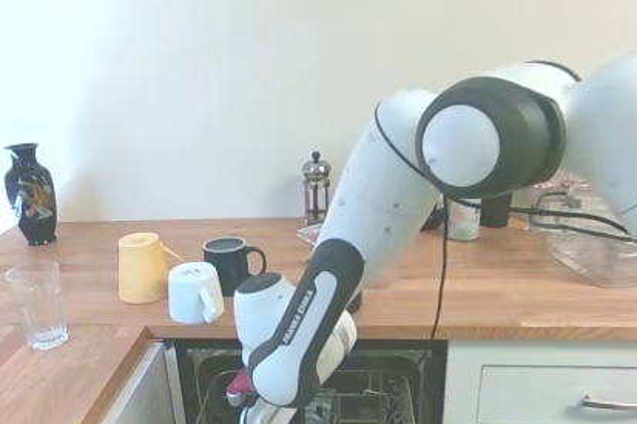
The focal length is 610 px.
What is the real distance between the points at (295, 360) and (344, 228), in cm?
17.6
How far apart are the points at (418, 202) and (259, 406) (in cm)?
40.4
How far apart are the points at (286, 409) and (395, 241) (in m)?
0.386
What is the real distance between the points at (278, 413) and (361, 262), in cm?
35.2
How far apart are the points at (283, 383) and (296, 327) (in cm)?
8.0
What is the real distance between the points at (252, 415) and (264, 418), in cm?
2.0
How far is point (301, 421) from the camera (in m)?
1.045
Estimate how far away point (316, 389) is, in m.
0.776
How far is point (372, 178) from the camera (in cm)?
65.6
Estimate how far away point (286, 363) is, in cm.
76.2
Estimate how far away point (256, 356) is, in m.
0.793
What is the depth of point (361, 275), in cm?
69.2
